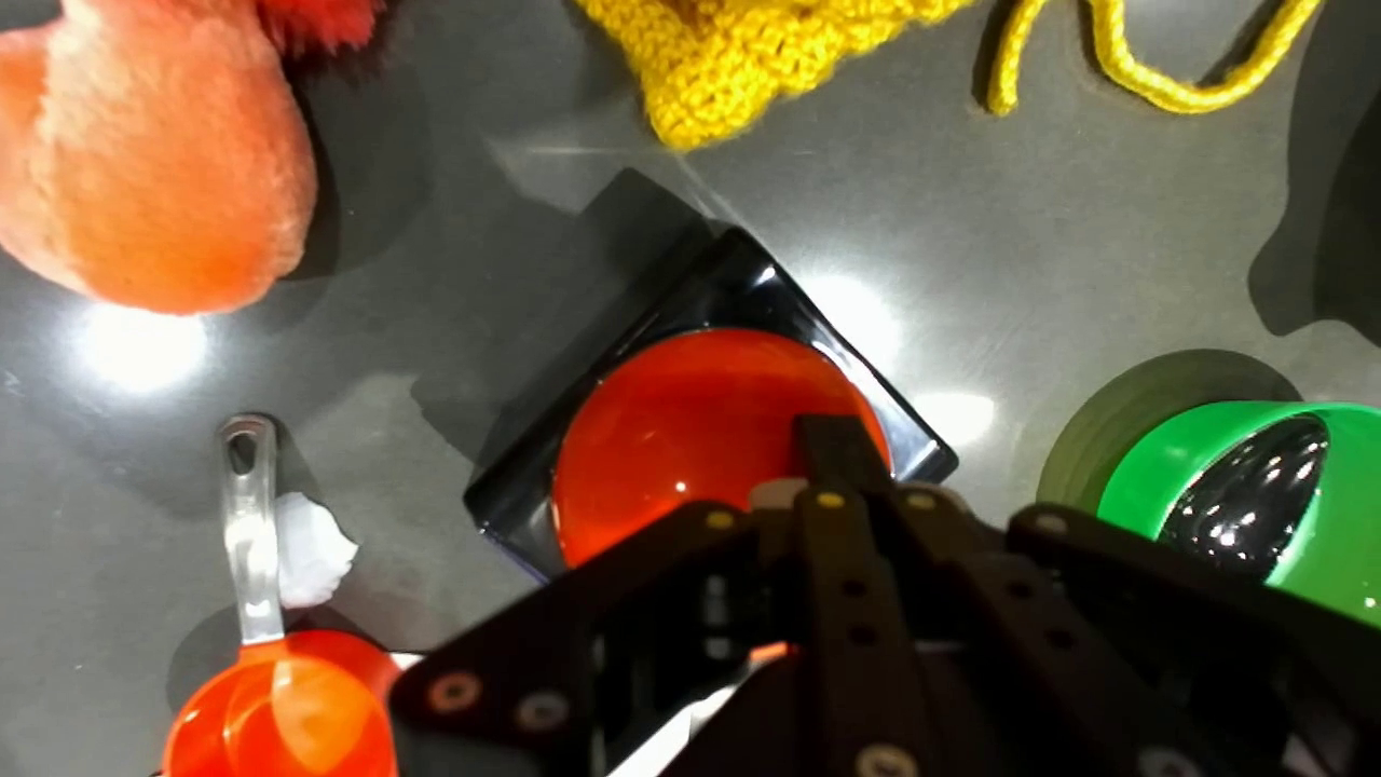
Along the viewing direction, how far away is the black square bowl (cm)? Approx. 21.4cm.
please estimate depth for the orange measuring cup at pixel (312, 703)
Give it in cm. Approx. 29.5cm.
